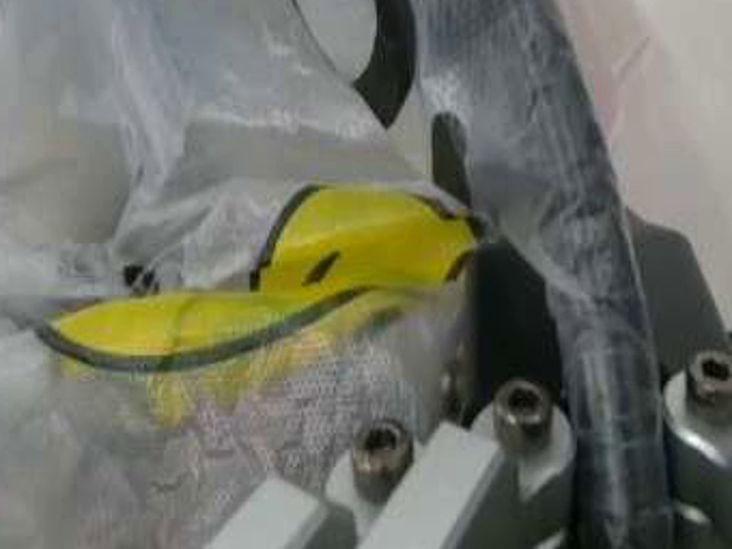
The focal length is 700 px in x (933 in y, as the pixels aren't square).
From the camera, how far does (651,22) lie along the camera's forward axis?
0.352 metres

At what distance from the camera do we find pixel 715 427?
0.083 meters

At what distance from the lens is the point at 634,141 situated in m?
0.382

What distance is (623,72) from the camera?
1.198ft

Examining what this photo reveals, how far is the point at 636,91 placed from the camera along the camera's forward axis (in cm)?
36.8
